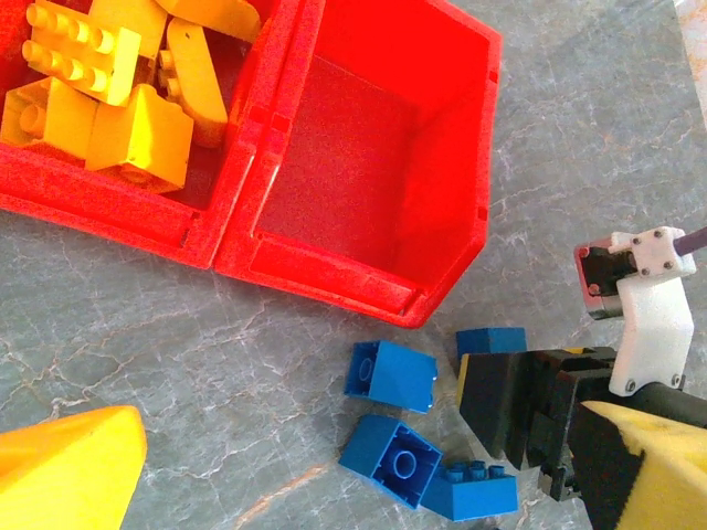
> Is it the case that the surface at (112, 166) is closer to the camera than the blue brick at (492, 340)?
Yes
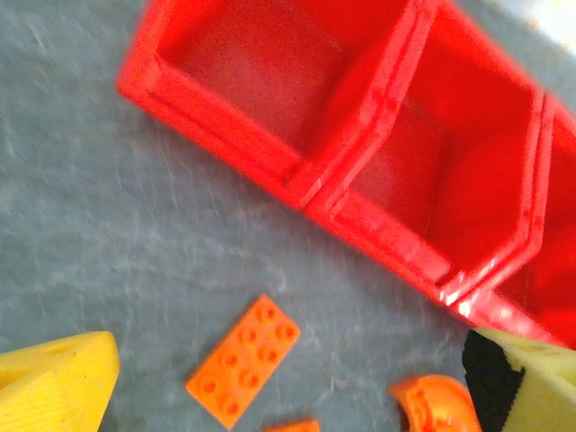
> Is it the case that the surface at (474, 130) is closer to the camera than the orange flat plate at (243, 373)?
No
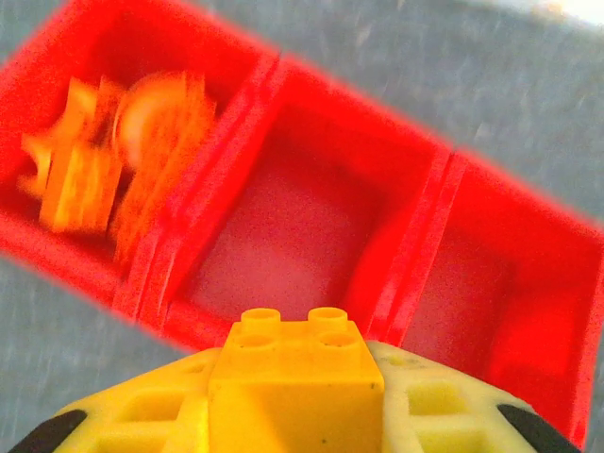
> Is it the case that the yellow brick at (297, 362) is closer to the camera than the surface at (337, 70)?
Yes
